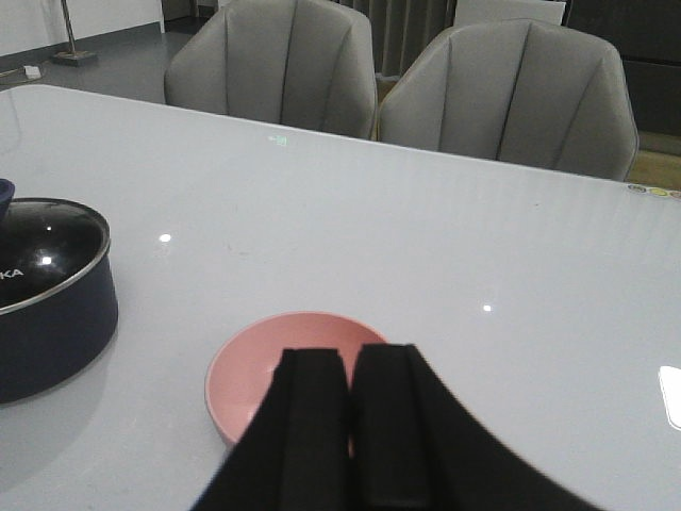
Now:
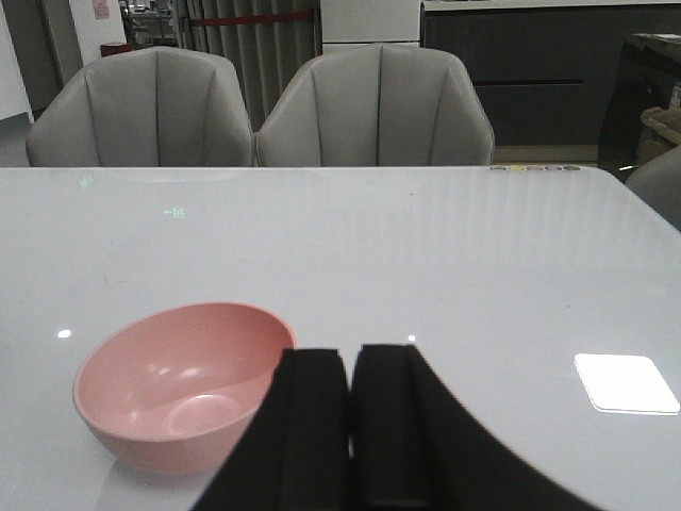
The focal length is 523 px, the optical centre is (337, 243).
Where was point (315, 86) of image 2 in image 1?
[450, 57]
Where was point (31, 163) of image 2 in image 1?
[166, 93]
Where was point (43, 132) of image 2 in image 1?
[180, 67]
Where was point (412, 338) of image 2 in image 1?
[515, 382]
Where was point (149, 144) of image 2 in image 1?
[275, 92]
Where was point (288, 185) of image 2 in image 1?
[407, 170]
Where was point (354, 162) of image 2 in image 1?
[475, 143]
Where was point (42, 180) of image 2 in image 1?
[177, 122]
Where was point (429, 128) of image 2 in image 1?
[565, 121]
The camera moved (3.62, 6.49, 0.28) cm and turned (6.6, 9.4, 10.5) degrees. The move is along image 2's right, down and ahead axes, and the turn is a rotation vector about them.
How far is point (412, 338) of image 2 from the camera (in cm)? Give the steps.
Same point in image 1: (515, 382)
Lens distortion: small
With the camera's turn undone = (515, 382) rotated by (-6.6, -9.4, -10.5) degrees = (455, 413)
Shift in y = 413 - 338 = 75 px
Pixels from centre = 413 - 243 = 170 px
Depth = (focal length * move down - pixels from centre * move ahead) / shift = (523 * 6.49 - 170 * 0.28) / 75 = (3394.27 - 47.6) / 75 = 3346.67 / 75 = 44.6 cm
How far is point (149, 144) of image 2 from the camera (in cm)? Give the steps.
Same point in image 1: (275, 92)
Lens distortion: small
With the camera's turn undone = (275, 92) rotated by (-6.6, -9.4, -10.5) degrees = (167, 173)
Shift in y = 173 - 144 = 29 px
Pixels from centre = 173 - 243 = -70 px
Depth = (focal length * move down - pixels from centre * move ahead) / shift = (523 * 6.49 - (-70) * 0.28) / 29 = (3394.27 - (-19.6)) / 29 = 3413.87 / 29 = 117.7 cm
